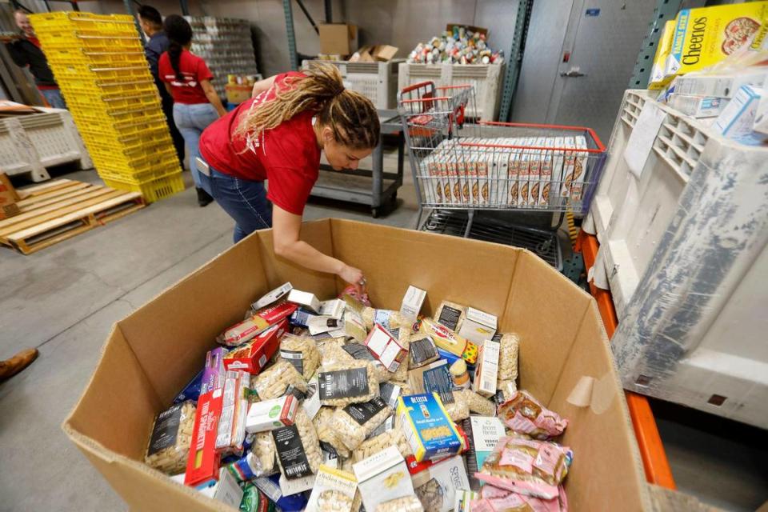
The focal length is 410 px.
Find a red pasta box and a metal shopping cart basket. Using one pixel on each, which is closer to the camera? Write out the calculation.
Red pasta box: at (205, 442), depth ≈ 94.8 cm
Metal shopping cart basket: at (492, 160), depth ≈ 154.4 cm
Depths: 94.8 < 154.4
Closer to the camera: red pasta box
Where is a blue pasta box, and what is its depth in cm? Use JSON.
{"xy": [428, 427], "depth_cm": 96.2}
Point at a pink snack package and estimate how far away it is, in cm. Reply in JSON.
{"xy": [526, 466], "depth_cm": 87.1}
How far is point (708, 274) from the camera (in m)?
0.72
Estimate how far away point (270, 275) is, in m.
1.36
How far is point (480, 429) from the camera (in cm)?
102.4
